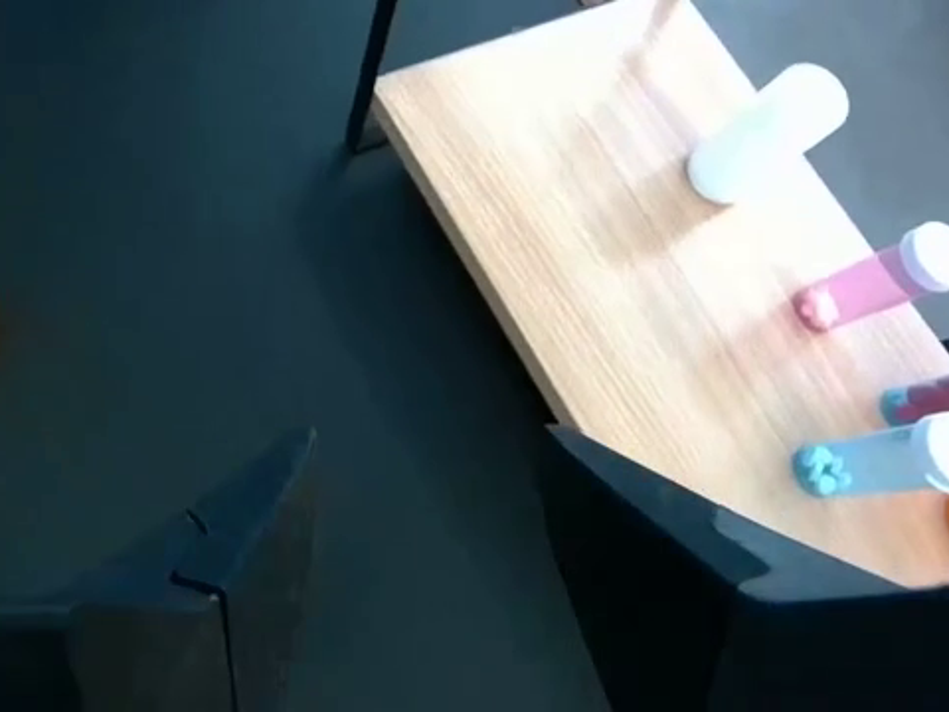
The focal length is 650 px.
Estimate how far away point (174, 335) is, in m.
0.285
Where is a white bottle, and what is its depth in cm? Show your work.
Pixel: (801, 107)
Opposite edges: (746, 111), (790, 161)
Size in the image = √((790 − 746)² + (161 − 111)²) = 67 px
True size ≈ 2.9 cm
Distance = focal length × true size ÷ size in the image = 650 × 2.9 ÷ 67 = 28.1 cm
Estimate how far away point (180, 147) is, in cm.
31.3
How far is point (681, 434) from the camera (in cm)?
27.0
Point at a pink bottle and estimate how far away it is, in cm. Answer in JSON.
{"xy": [924, 266], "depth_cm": 24.3}
